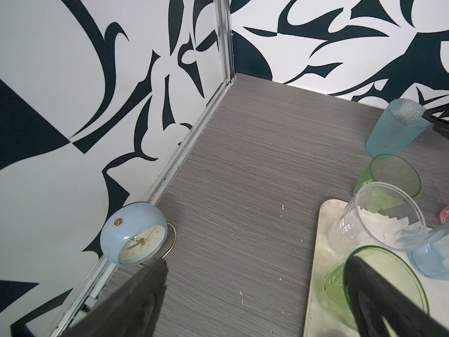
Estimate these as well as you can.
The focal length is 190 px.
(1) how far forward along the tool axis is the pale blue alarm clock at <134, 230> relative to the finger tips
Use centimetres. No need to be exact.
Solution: 13 centimetres or so.
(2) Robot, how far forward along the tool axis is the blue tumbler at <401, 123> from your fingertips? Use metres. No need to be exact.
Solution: Roughly 0.29 metres ahead of the tips.
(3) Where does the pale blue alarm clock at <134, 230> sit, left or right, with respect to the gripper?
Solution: Left, as far as I can tell.
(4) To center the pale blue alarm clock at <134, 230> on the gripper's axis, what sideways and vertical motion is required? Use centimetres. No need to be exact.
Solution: Move 17 centimetres to the left and 11 centimetres down.
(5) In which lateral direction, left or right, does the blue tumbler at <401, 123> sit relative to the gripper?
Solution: From what I can see, right.
